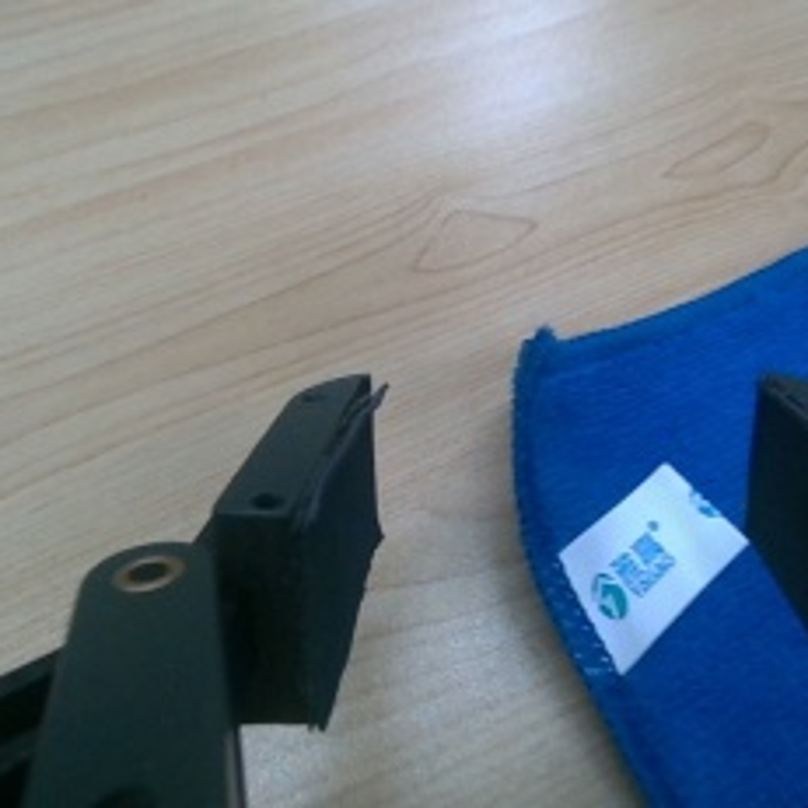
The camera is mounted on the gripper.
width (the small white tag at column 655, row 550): 2.1 centimeters
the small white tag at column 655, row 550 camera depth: 13.6 centimeters
